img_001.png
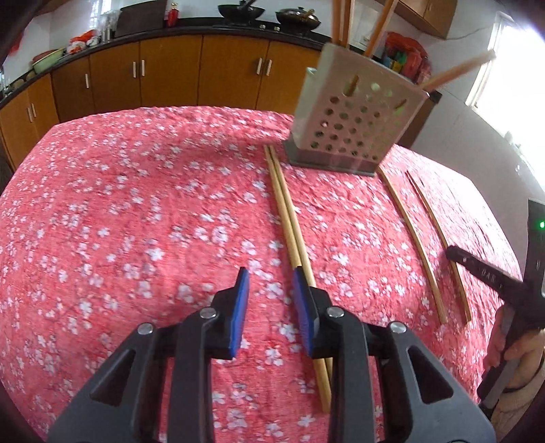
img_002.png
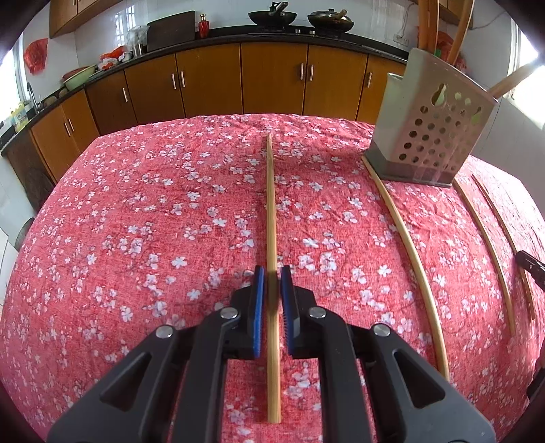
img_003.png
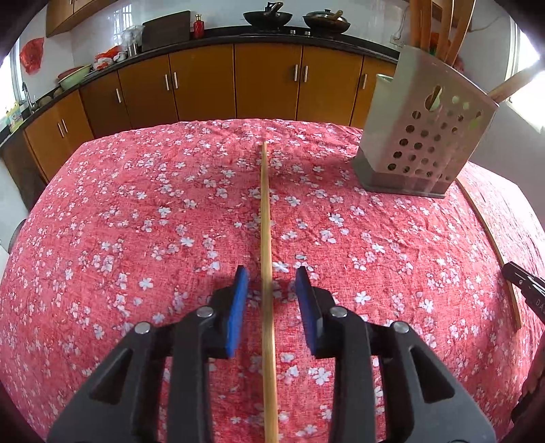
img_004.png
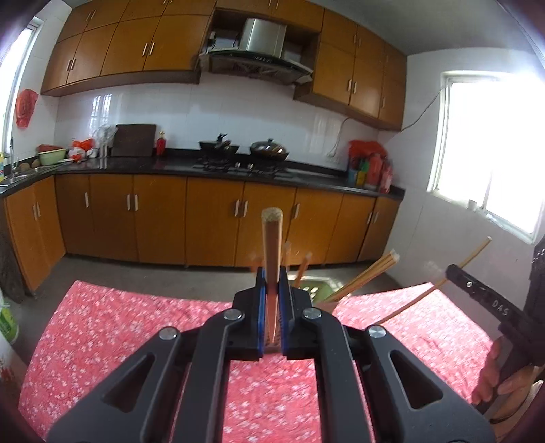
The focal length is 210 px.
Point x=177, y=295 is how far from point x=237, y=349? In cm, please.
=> 137.1 cm
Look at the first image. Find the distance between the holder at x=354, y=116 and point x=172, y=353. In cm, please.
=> 23.7 cm
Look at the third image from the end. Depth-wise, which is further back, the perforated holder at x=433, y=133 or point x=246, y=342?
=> the perforated holder at x=433, y=133
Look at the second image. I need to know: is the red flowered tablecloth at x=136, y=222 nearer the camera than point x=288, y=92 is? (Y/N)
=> Y
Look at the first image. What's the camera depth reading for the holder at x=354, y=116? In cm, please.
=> 18.4 cm
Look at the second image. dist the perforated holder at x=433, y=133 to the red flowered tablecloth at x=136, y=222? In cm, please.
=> 28.9 cm
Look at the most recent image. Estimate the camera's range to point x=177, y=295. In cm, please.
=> 121.4 cm
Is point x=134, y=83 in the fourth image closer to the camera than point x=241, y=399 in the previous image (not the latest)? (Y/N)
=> N
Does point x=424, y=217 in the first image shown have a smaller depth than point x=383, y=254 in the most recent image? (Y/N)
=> Y
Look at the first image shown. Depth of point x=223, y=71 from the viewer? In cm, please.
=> 96.5 cm
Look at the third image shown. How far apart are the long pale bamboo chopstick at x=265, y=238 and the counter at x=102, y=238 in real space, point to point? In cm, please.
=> 14.4 cm
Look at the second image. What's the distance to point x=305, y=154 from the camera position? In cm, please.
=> 21.8 cm
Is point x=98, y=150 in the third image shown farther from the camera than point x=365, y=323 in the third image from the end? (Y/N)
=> Y
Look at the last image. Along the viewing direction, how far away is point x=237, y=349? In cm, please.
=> 6.4 cm
